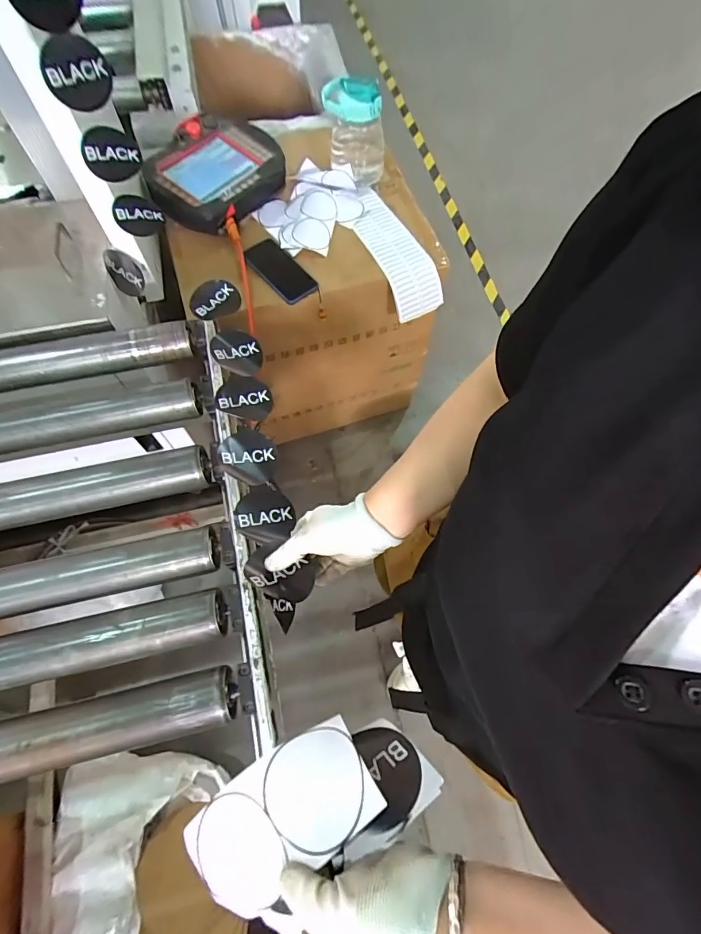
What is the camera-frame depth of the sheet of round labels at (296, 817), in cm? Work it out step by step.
Opposite edges: (203, 882), (359, 756)
True span across the view ≈ 15.5 cm
Span in the image = √((359 - 203)² + (882 - 756)²) = 201 px
Focal length ≈ 440 px
Depth = focal length × true span / span in the image = 440 × 15.5 / 201 = 33.9 cm
